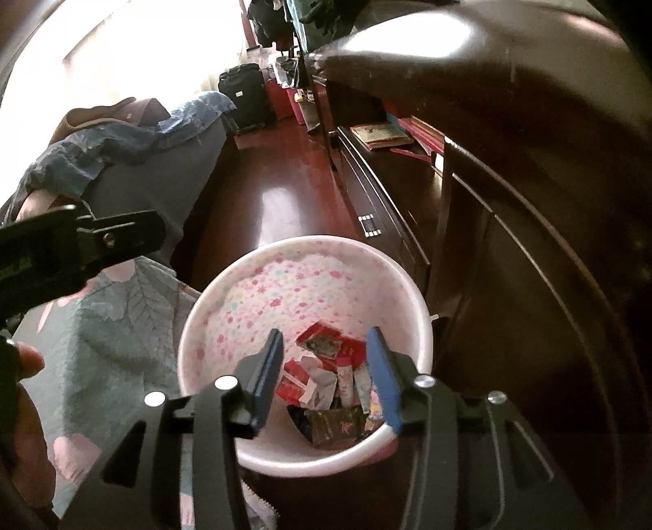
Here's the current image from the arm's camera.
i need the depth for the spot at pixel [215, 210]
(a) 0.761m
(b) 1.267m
b
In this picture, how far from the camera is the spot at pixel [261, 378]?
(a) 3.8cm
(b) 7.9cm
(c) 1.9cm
b
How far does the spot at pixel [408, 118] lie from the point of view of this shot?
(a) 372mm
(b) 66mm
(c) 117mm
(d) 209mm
a
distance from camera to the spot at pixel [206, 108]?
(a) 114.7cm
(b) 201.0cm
a
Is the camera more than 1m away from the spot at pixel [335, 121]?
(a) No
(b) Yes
a
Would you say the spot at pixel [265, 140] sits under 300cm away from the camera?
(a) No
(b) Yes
b
